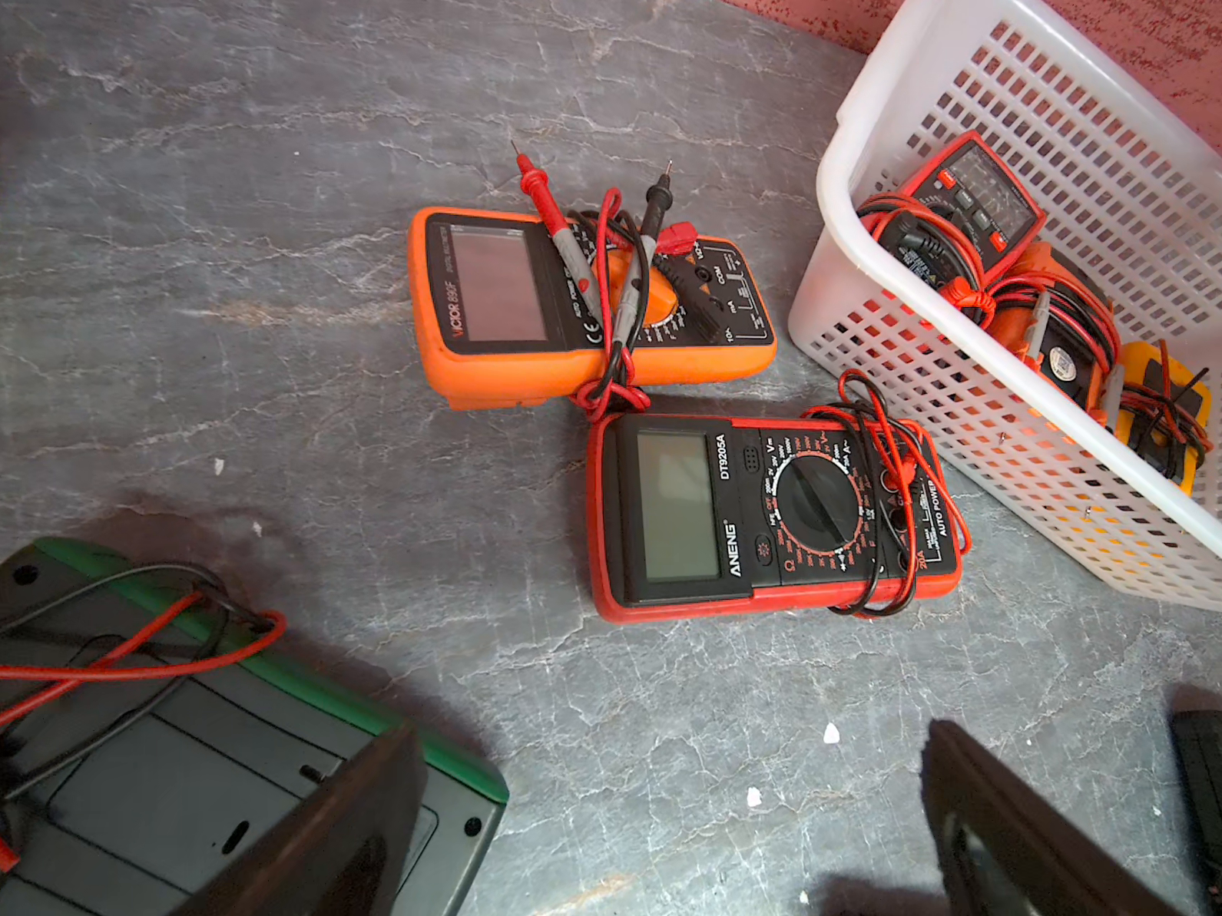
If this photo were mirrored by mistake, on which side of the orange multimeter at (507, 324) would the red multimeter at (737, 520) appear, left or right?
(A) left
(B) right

(A) left

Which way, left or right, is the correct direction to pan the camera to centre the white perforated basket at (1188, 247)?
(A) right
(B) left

(A) right

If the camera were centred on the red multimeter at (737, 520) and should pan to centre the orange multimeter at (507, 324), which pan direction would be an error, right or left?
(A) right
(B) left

(A) right

